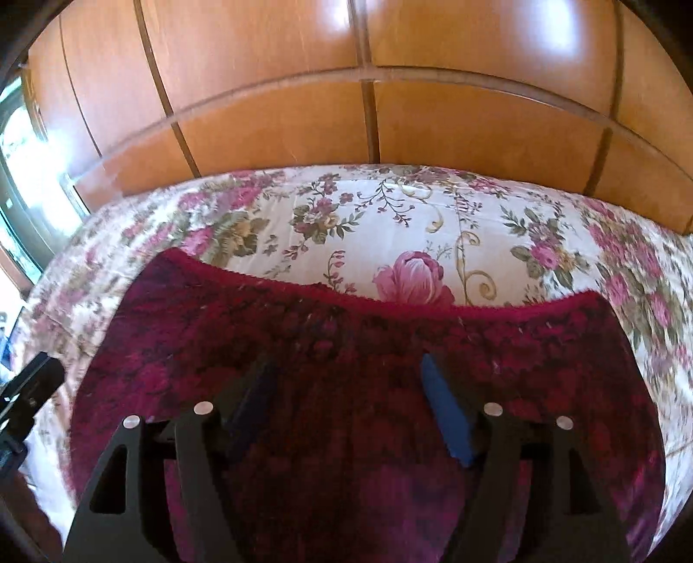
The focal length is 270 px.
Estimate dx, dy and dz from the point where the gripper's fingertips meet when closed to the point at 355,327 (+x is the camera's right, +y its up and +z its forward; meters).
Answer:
(0.004, 0.017, 0.024)

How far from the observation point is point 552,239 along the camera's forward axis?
0.23 meters

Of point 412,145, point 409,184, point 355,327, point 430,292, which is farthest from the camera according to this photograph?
point 412,145

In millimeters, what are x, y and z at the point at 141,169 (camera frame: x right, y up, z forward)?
(-525, 318, 484)

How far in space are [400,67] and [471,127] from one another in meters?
0.13

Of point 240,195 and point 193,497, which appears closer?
point 193,497

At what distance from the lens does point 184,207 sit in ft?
1.17

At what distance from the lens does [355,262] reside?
23.7 centimetres

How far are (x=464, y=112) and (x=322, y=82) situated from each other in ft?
0.69

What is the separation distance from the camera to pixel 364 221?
0.27 meters

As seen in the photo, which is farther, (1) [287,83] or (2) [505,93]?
(1) [287,83]

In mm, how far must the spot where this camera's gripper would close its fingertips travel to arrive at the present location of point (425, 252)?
144

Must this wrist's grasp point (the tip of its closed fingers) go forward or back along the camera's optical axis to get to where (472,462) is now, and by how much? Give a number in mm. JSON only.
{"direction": "back", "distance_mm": 70}

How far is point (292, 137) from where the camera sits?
39.2cm

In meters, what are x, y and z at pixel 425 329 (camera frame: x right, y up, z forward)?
(0.046, -0.021, 0.148)

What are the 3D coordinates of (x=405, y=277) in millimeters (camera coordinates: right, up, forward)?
(50, 13, 221)

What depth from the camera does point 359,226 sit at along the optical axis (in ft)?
0.86

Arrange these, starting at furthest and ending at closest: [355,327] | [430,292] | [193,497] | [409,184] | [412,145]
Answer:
[412,145], [409,184], [430,292], [355,327], [193,497]

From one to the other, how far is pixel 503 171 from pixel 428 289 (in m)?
0.30

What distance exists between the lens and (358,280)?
0.23m

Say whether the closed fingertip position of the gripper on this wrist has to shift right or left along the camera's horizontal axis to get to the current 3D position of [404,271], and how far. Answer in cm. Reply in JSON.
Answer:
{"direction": "right", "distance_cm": 4.8}

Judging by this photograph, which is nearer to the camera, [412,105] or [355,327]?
[355,327]

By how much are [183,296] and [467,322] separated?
0.19 meters

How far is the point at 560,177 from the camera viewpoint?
0.31 meters

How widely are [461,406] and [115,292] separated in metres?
0.42

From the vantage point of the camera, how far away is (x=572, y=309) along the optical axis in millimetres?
142

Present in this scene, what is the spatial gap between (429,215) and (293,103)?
28.7 centimetres
